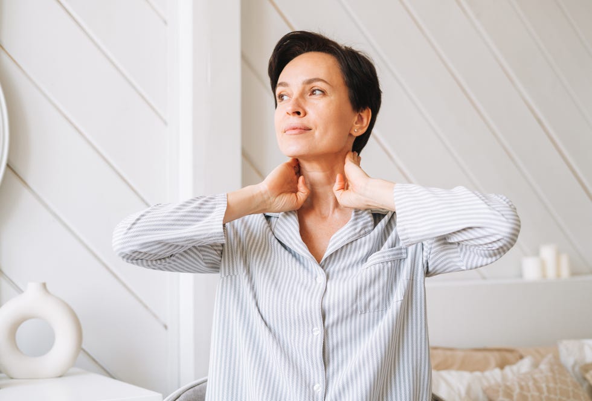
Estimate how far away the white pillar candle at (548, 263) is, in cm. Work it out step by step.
Edge pixels: (549, 243), (549, 279)
Actual size ≈ 14.9 cm
Size in the image = 279 - 243 = 36 px
Focal length ≈ 630 px
Depth = focal length · actual size / size in the image = 630 · 14.9 / 36 = 260.8 cm
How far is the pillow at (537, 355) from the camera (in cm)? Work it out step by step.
Edge pixels: (519, 351), (557, 349)
Actual size ≈ 14.8 cm
Size in the image = √((557 - 519)² + (351 - 349)²) = 38 px
Depth = focal length · actual size / size in the image = 630 · 14.8 / 38 = 245.4 cm
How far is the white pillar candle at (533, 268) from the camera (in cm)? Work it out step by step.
Edge pixels: (532, 255), (532, 280)
Actual size ≈ 10.3 cm
Size in the image = 280 - 255 = 25 px
Depth = focal length · actual size / size in the image = 630 · 10.3 / 25 = 259.6 cm
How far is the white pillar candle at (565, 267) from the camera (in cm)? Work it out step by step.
Edge pixels: (564, 253), (565, 278)
Actual size ≈ 10.7 cm
Size in the image = √((565 - 564)² + (278 - 253)²) = 25 px
Depth = focal length · actual size / size in the image = 630 · 10.7 / 25 = 269.6 cm
